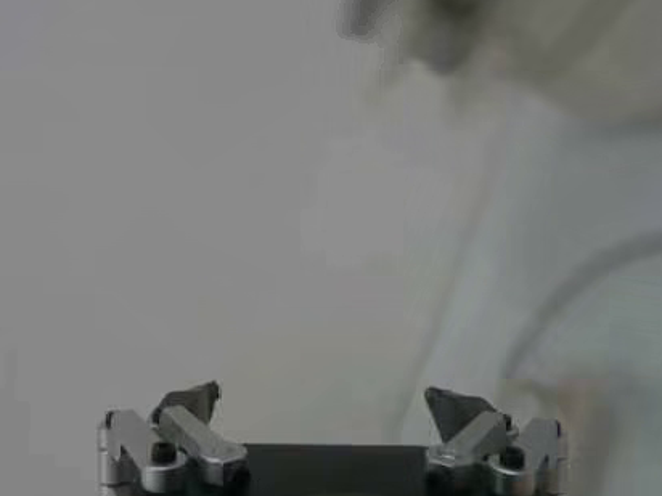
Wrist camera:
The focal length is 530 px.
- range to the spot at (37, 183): 64.7 centimeters
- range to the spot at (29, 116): 64.4 centimeters
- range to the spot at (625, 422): 28.9 centimeters
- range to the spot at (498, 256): 51.1 centimeters
